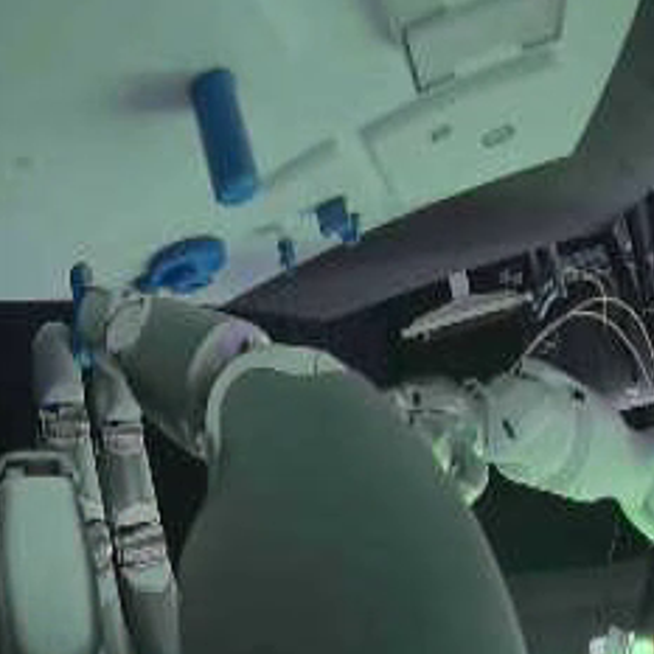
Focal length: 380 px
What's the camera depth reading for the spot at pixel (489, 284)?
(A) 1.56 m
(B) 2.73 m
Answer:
(A) 1.56 m
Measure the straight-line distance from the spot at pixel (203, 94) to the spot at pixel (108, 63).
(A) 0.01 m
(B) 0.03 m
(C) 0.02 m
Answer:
(B) 0.03 m
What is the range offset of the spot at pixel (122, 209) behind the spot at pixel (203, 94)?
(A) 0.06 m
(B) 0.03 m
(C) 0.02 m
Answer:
(A) 0.06 m
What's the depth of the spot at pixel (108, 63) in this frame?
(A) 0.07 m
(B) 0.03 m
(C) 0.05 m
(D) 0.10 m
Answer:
(D) 0.10 m
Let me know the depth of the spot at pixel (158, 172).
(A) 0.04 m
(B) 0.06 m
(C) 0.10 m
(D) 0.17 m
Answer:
(D) 0.17 m
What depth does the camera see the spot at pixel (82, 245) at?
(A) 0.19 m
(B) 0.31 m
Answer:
(A) 0.19 m
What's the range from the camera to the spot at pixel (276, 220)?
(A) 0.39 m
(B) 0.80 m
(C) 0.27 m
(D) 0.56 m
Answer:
(C) 0.27 m
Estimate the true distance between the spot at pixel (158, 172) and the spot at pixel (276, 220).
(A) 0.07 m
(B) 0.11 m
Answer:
(B) 0.11 m
